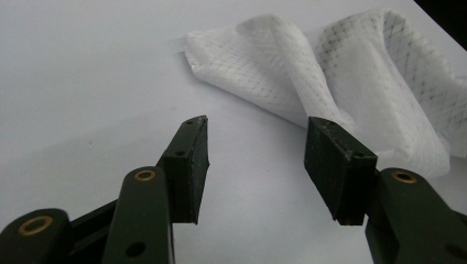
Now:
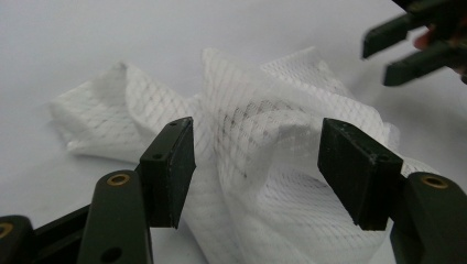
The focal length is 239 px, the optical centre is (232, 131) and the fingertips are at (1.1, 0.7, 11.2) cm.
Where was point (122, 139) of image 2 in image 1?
[236, 77]
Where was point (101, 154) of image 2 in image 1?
[214, 83]
